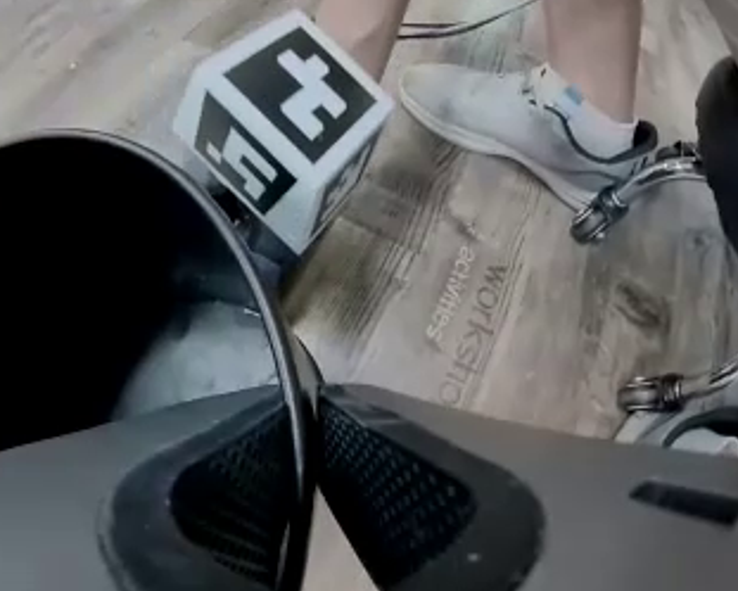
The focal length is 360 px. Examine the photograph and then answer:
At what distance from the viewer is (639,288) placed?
38.7cm

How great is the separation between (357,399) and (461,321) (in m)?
0.270

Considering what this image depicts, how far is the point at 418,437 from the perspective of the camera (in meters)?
0.085

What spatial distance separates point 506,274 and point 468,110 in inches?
7.50

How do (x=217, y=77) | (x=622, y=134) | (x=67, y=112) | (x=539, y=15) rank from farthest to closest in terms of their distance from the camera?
(x=539, y=15) > (x=67, y=112) > (x=622, y=134) > (x=217, y=77)

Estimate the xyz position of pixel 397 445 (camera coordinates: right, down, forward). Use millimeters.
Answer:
(7, 34, 83)

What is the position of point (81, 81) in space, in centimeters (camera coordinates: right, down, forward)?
(-47.2, -33.4, 40.4)

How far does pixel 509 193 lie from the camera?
0.405m

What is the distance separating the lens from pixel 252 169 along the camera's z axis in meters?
0.141

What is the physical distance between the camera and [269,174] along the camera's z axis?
0.137 m

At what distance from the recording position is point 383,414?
0.325ft

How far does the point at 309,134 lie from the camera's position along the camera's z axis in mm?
128

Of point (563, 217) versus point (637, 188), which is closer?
point (637, 188)

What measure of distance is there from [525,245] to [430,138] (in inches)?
6.74

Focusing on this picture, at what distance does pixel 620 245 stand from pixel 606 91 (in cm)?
18.9

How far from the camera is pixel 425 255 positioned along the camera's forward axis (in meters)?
0.376

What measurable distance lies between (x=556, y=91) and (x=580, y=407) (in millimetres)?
312

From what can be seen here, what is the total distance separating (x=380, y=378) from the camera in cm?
33.9

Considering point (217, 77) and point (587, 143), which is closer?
point (217, 77)

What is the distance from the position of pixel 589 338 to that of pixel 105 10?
987mm

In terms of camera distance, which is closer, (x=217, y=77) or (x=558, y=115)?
(x=217, y=77)

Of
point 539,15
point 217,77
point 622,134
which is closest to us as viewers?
point 217,77

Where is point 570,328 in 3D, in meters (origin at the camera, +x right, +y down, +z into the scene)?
(0.211, 0.041, 0.369)
